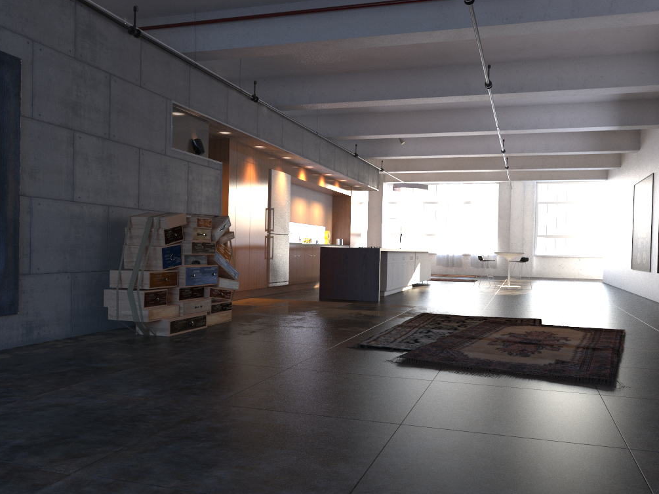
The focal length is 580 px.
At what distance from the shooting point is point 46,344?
5.31 meters

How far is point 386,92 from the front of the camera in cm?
985

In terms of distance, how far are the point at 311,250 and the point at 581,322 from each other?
697cm

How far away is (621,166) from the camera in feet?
53.8

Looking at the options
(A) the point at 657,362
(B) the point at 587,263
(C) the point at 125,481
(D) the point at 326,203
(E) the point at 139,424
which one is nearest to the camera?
(C) the point at 125,481

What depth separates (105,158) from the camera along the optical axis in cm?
623

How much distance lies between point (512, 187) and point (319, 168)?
40.1 feet

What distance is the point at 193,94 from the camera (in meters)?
7.80

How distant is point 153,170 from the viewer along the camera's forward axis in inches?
275

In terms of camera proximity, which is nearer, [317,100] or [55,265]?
[55,265]

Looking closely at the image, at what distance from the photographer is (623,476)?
7.66 feet

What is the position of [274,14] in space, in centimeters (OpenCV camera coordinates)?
(-68, -287, 726)

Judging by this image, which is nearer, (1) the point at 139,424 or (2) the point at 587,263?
(1) the point at 139,424

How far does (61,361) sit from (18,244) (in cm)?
124

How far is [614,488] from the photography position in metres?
2.22

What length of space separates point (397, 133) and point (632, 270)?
6.95 m

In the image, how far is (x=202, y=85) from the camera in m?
8.01

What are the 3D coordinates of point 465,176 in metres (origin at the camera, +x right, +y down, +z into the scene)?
(4.89, -2.53, 20.72)

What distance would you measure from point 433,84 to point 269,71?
111 inches

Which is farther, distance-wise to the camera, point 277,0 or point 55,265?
point 277,0

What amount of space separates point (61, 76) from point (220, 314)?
3.04 metres

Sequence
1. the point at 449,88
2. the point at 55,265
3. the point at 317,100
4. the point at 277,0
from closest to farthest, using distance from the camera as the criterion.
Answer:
the point at 55,265 → the point at 277,0 → the point at 449,88 → the point at 317,100

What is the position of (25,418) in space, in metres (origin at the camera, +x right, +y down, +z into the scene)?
(-1.58, 0.89, 3.07)
